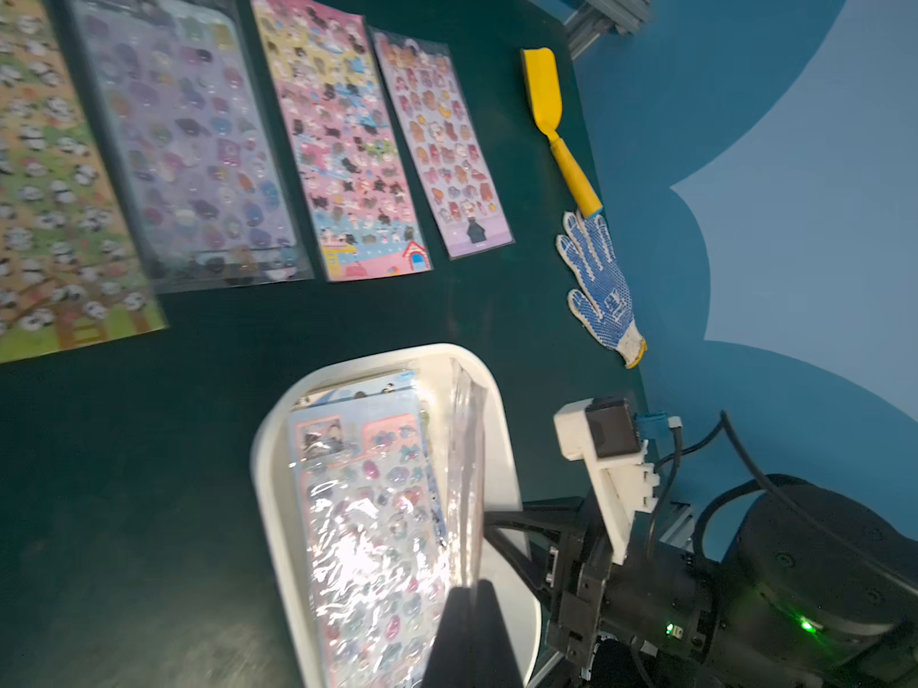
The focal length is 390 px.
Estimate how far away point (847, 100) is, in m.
0.431
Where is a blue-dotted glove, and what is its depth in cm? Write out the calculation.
Pixel: (600, 304)
Edge pixels: (570, 213), (616, 351)
Size in the image = √((616 − 570)² + (351 − 213)²) = 145 px
Physical size ≈ 18.9 cm
Distance from the camera = focal length × physical size ÷ size in the image = 390 × 18.9 ÷ 145 = 50.8 cm
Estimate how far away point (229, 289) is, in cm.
25.5
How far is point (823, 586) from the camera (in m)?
0.160
